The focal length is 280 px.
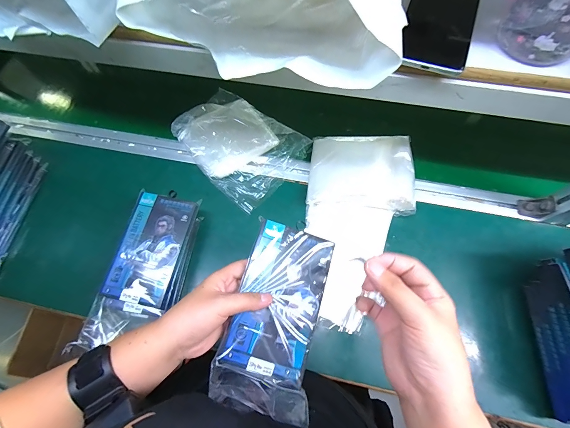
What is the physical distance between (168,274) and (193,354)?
0.150 metres

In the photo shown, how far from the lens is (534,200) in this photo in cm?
47.8

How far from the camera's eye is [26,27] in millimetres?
338

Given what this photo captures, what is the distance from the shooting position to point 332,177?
471 mm

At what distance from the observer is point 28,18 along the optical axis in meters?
0.345

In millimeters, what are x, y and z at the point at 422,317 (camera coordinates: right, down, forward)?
(105, 79, 217)

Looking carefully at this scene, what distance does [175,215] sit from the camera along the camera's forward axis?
445mm

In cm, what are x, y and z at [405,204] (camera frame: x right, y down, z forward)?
(19.5, -1.5, 46.0)

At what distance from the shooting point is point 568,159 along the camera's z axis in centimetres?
57.8

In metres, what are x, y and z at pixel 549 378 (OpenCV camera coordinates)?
(0.352, 0.219, 0.377)

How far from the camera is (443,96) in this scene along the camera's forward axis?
1.100 feet

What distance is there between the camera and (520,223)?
488mm

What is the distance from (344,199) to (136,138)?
1.431 ft

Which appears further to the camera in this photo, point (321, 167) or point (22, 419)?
point (321, 167)

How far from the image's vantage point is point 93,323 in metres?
0.410

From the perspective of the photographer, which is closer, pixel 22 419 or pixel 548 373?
pixel 22 419

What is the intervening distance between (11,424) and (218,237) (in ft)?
1.021

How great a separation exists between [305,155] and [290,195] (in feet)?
0.272

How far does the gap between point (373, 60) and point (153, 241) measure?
37.7cm

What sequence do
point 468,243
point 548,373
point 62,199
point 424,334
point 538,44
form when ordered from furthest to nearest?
point 62,199, point 468,243, point 548,373, point 538,44, point 424,334

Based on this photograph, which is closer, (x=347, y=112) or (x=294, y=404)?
(x=294, y=404)

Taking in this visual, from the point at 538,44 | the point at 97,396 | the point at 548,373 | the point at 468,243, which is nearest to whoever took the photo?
the point at 97,396

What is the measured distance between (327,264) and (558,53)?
31.7 centimetres
